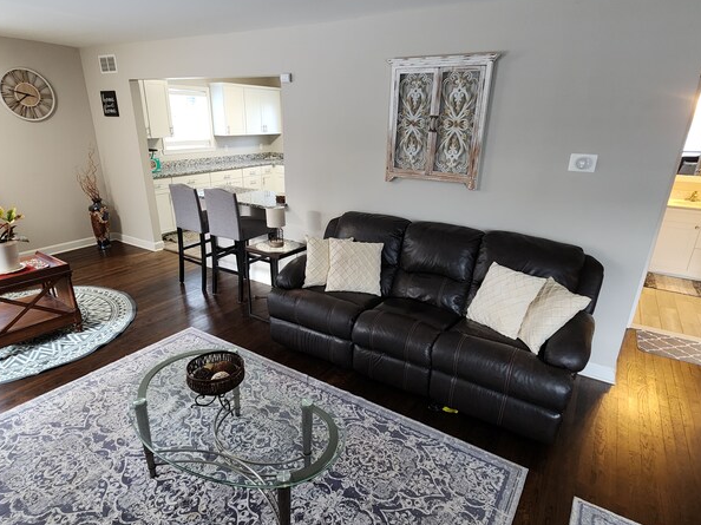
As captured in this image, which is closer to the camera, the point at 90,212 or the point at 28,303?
the point at 28,303

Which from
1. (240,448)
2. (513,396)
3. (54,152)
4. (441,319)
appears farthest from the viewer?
(54,152)

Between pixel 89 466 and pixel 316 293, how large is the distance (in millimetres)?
1663

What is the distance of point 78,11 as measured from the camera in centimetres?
308

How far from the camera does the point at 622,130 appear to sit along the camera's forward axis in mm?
2521

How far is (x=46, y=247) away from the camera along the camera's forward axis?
510 centimetres

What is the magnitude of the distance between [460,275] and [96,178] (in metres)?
5.08

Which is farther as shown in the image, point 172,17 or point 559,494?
point 172,17

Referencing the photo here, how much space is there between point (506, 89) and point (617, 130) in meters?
0.74

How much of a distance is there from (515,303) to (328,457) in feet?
4.97

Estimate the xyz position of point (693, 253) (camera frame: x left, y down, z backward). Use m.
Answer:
(-3.86, -0.10, -4.61)

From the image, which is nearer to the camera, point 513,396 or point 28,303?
point 513,396

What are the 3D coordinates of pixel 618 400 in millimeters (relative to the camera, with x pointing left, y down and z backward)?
(-1789, 922, -2715)

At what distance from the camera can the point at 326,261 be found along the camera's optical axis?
3.20 meters

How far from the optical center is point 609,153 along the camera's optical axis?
2.59 meters

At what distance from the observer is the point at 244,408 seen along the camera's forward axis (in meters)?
2.01

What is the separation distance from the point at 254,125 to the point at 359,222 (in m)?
4.63

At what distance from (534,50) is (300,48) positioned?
1.90 meters

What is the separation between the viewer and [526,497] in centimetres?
196

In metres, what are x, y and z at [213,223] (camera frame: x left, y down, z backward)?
(1.33, -0.37, -3.89)

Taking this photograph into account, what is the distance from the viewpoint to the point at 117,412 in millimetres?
2429

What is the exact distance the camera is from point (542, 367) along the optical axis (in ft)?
7.22

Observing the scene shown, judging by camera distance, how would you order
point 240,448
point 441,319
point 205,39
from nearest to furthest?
point 240,448 → point 441,319 → point 205,39
